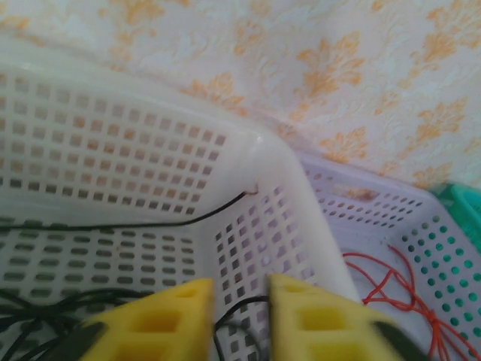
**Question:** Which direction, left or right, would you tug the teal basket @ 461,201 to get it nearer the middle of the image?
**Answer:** left

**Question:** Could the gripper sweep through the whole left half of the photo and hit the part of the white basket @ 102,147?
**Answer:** yes

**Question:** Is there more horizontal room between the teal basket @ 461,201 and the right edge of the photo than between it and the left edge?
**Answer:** no

